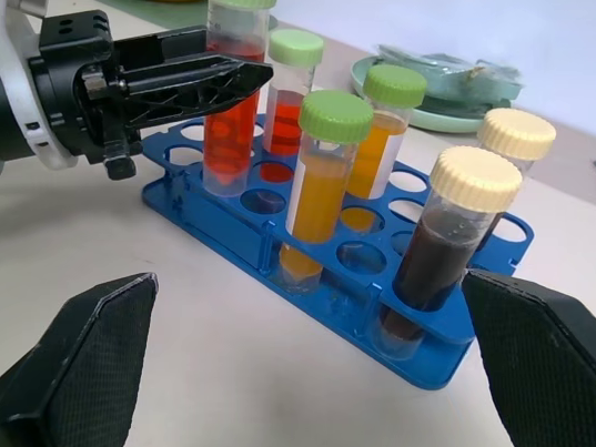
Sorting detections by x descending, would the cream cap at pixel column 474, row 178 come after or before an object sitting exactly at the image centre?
Before
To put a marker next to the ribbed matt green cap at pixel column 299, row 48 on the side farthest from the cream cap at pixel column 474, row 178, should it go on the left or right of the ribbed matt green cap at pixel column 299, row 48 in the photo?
Left
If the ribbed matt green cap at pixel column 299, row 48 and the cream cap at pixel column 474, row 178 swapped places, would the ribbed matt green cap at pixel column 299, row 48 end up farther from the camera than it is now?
No
